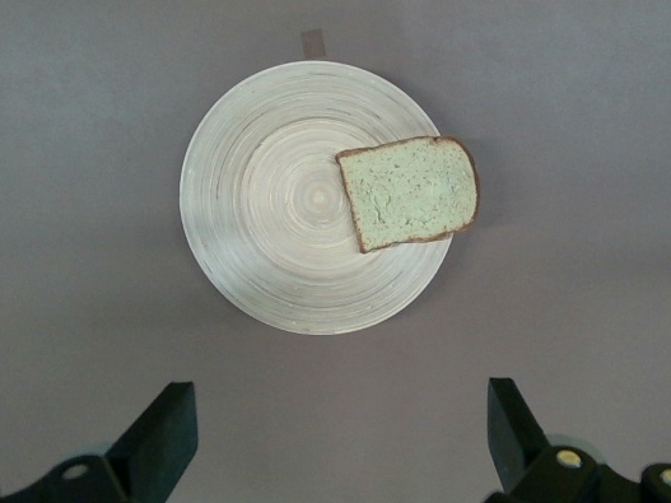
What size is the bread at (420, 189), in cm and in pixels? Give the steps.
True span ≈ 13.9 cm
Opposite edges: (350, 203), (476, 179)
Apparent span = √((476 - 350)² + (203 - 179)²) = 128 px
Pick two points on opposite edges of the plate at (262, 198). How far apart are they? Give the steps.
True span ≈ 29.8 cm
Opposite edges: (296, 62), (328, 333)
Apparent span = √((328 - 296)² + (333 - 62)²) = 273 px
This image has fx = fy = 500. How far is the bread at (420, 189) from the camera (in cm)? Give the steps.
Distance = focal length × true span / apparent span = 500 × 13.9 / 128 = 54.3 cm
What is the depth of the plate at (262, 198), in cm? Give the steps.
Distance = focal length × true span / apparent span = 500 × 29.8 / 273 = 54.6 cm
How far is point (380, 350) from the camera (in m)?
0.603
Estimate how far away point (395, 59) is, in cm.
54.9
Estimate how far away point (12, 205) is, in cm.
57.9
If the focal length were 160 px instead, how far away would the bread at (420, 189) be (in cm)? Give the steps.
Distance = focal length × true span / apparent span = 160 × 13.9 / 128 = 17.4 cm
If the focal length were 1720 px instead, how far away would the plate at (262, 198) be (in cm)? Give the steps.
Distance = focal length × true span / apparent span = 1720 × 29.8 / 273 = 187.8 cm
